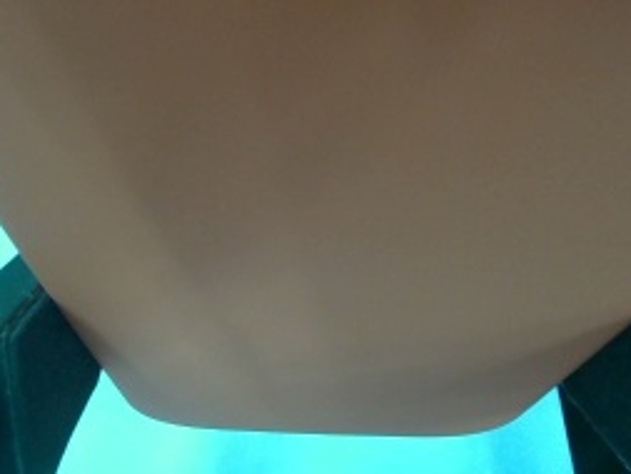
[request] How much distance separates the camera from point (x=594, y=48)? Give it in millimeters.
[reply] 41 mm
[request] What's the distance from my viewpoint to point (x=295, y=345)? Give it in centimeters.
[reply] 7.8 cm
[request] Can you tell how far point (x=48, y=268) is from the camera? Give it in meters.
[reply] 0.065 m
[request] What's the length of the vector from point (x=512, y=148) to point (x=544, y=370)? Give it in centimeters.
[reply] 4.8 cm
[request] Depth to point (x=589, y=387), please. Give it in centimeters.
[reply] 8.4 cm
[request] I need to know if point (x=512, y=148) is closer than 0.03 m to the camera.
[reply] no
